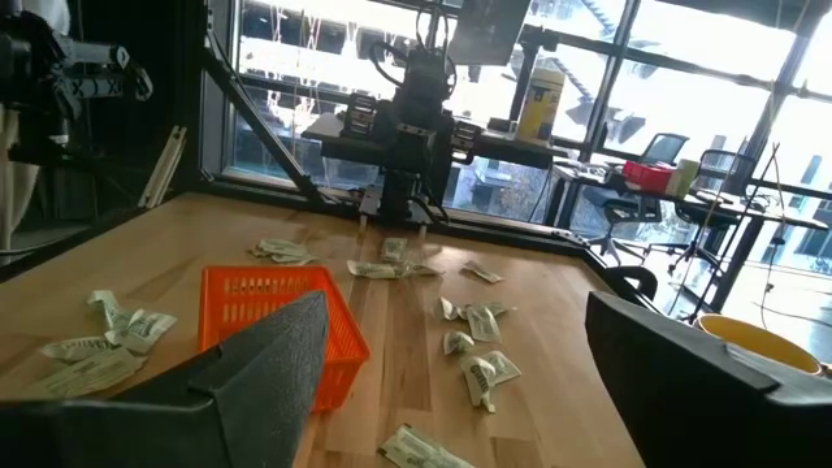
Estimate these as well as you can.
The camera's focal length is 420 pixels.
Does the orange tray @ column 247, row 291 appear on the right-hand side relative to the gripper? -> No
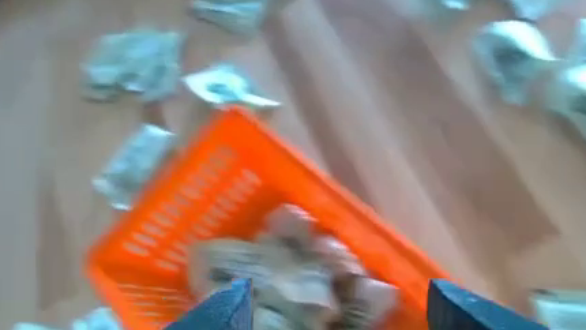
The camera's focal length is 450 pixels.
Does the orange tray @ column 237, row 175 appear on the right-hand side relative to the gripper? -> No
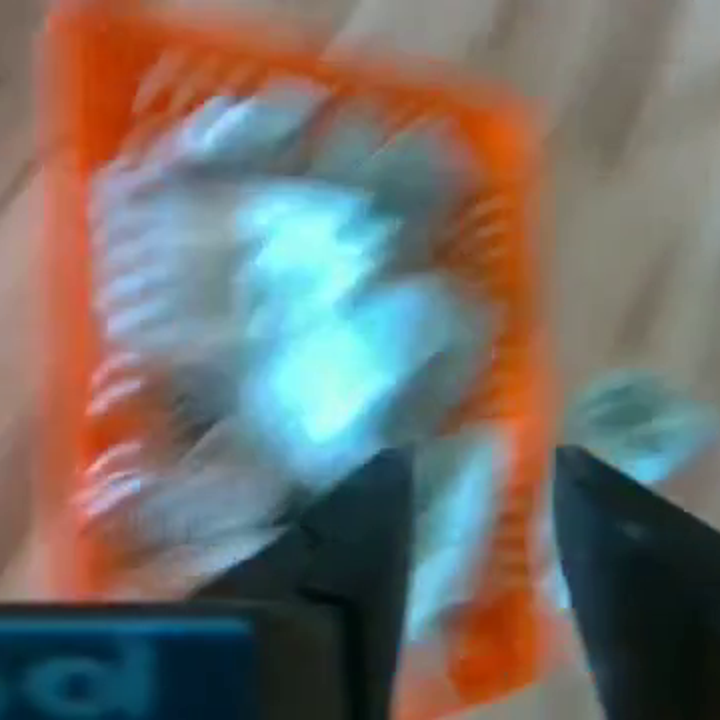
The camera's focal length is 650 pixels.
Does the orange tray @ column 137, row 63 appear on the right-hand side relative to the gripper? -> No
